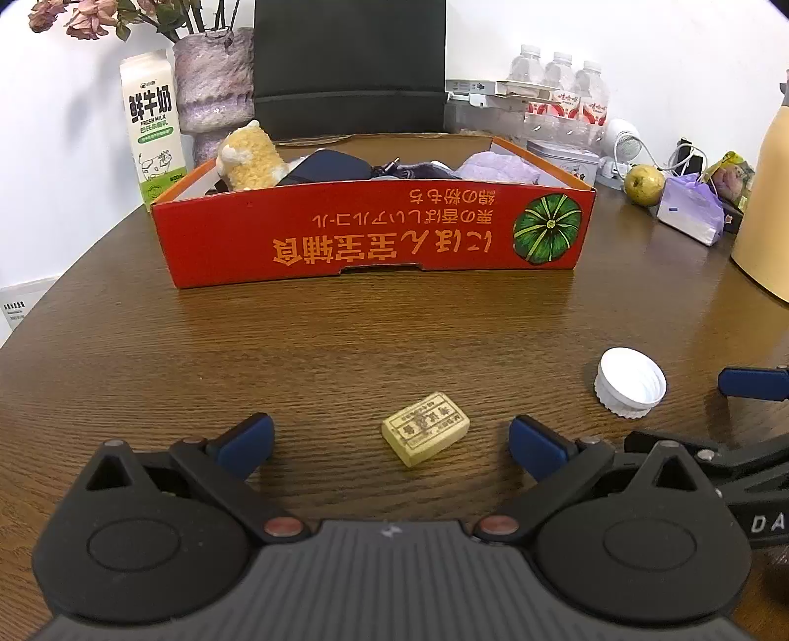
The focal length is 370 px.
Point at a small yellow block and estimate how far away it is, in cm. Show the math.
Pixel: (425, 435)
Edge pixels: (391, 448), (459, 407)
Size in pixels = √((459 - 391)² + (448 - 407)²) = 79 px
Physical size ≈ 3.3 cm
Distance from the camera = focal length × physical size / size in pixels = 370 × 3.3 / 79 = 15.5 cm
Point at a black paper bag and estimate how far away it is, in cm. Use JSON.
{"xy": [347, 66], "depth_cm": 38.3}
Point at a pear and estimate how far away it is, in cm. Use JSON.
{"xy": [644, 184], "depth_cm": 43.1}
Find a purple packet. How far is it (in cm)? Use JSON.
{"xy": [691, 215], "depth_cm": 37.1}
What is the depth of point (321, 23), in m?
0.342
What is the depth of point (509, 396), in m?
0.174
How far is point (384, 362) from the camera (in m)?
0.193
